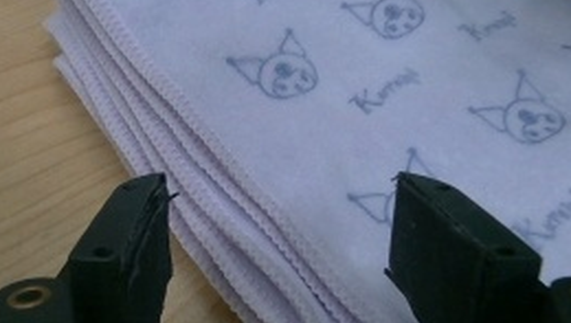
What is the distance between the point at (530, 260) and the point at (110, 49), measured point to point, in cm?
They're about 13.1 cm apart.
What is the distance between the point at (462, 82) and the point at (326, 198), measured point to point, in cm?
They're about 6.8 cm apart.
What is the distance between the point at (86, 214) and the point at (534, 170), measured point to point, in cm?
They're about 13.9 cm apart.
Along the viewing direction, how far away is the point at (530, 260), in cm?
The camera is 7.2 cm from the point at (530, 260).
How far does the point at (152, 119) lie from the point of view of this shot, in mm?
It's 144 mm away.
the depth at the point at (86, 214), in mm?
148 mm or so.
